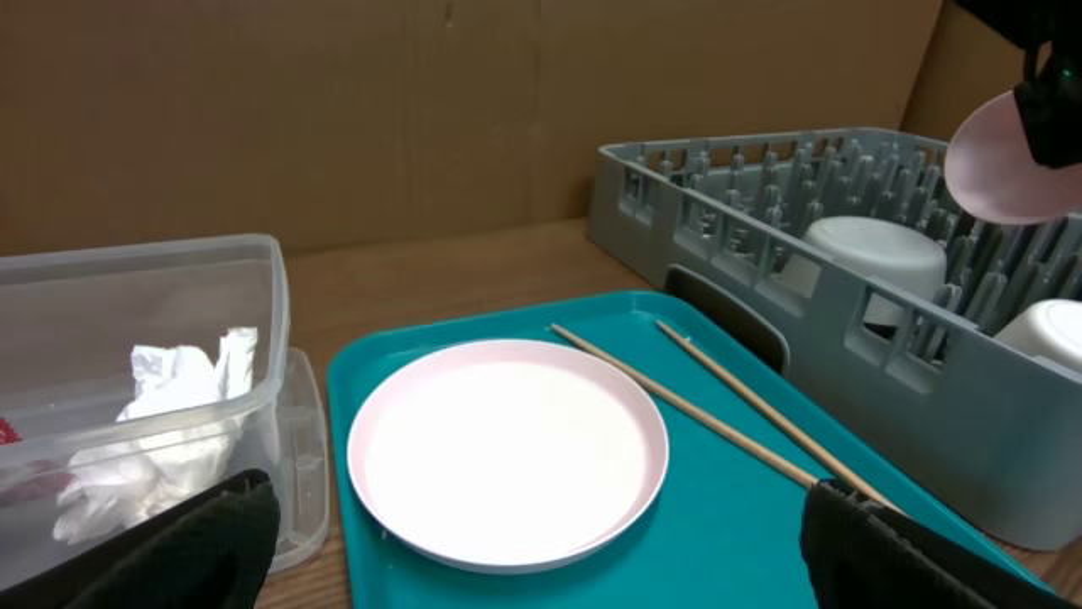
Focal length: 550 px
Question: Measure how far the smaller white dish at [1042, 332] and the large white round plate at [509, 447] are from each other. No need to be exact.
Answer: I'd say 30 cm.

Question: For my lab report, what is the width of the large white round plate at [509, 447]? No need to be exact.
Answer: Around 18 cm, I'd say.

